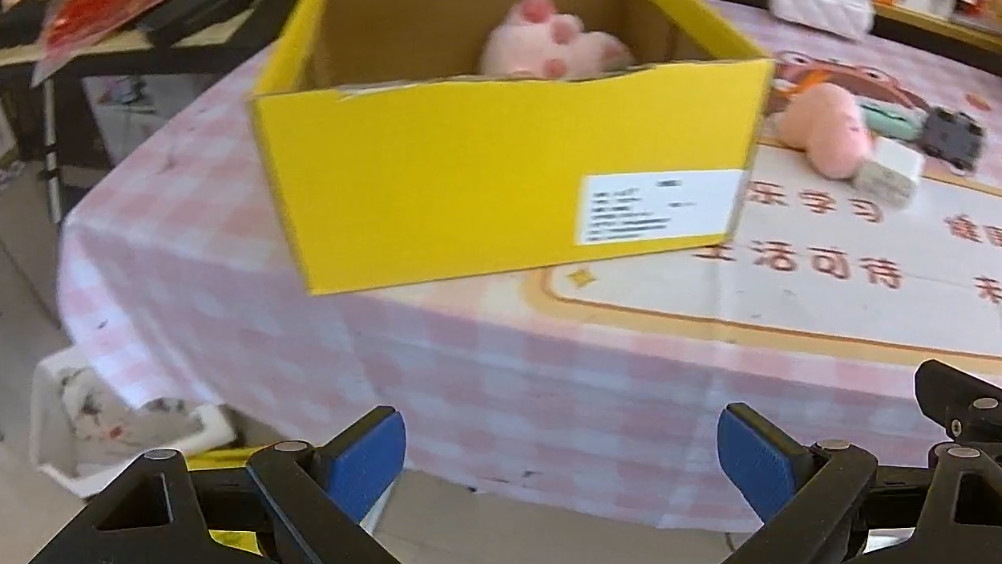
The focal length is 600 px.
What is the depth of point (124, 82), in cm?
104.1
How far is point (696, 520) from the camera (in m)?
0.369
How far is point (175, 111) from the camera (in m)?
1.050
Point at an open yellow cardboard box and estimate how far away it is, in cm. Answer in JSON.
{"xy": [482, 165], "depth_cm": 26.3}
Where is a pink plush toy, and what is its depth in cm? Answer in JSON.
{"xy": [550, 41], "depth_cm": 38.4}
